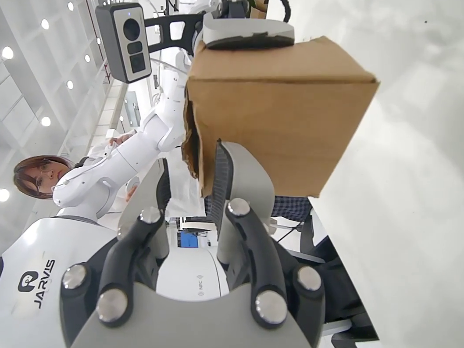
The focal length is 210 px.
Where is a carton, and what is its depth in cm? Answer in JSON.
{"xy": [279, 114], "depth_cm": 10.5}
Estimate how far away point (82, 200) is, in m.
0.495
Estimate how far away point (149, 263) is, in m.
0.076
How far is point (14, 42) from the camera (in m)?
3.423
